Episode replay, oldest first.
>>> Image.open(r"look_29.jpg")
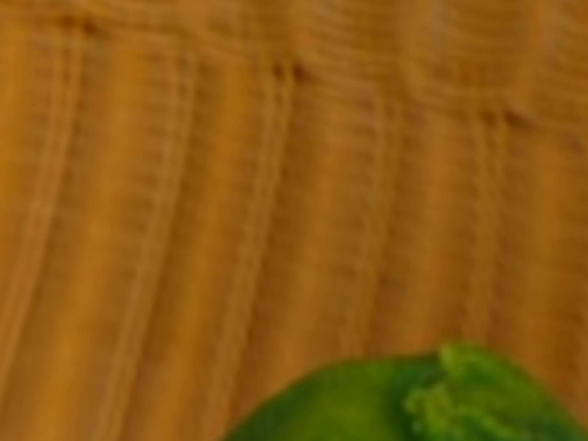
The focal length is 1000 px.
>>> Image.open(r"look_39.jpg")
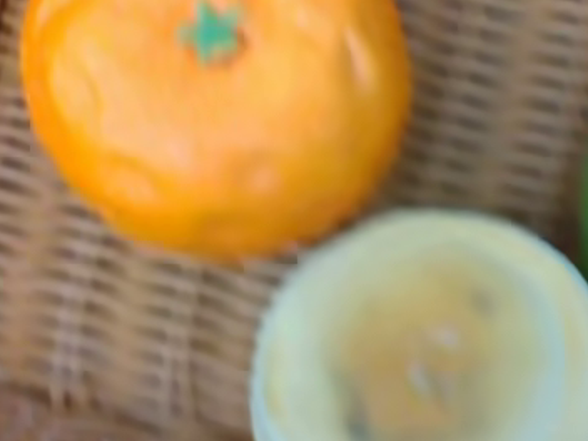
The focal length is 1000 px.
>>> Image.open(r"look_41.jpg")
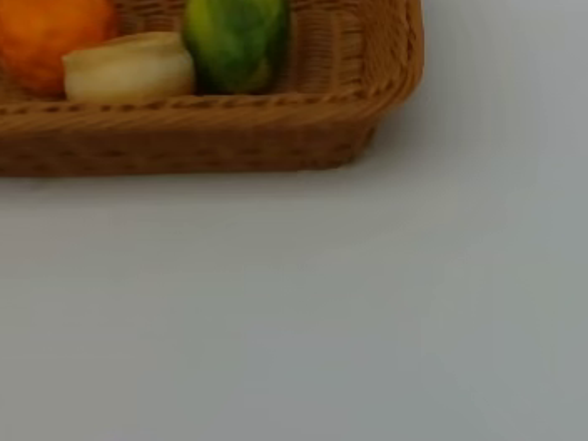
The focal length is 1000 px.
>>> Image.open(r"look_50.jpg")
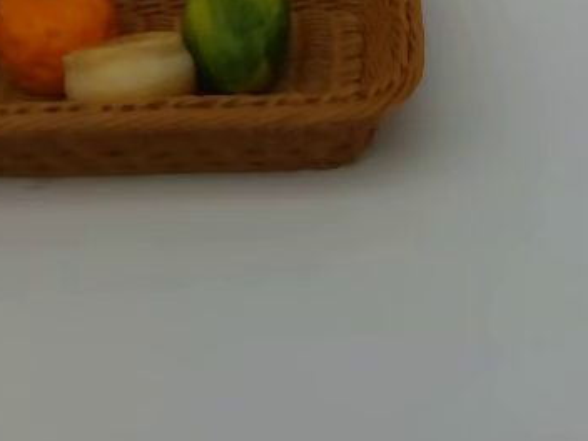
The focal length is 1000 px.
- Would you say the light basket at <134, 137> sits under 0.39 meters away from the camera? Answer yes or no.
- no
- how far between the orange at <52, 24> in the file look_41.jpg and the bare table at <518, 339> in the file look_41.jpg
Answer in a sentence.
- My estimate is 0.308 meters.
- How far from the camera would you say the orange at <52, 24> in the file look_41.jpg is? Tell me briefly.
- 0.571 meters.
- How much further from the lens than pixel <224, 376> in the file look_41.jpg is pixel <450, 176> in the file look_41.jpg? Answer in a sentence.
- The gap is 0.083 meters.
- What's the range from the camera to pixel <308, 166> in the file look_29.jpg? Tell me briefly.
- 0.225 meters.
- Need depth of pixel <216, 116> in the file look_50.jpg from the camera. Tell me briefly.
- Depth: 0.500 meters.
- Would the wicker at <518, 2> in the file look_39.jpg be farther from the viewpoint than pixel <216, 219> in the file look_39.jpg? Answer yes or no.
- yes
